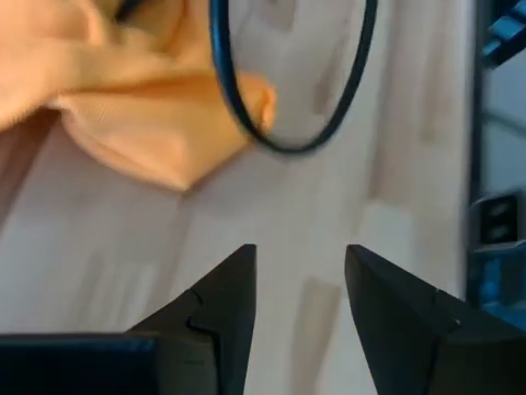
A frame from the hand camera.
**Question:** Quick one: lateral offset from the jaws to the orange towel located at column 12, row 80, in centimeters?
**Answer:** Probably 15.6 cm to the left.

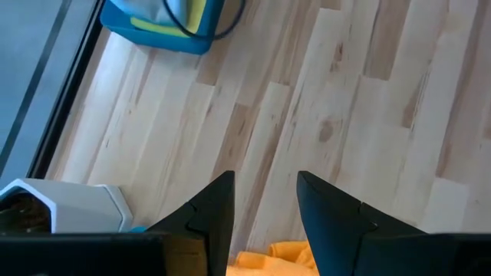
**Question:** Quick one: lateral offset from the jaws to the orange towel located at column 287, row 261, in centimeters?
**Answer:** Probably 4.5 cm to the right.

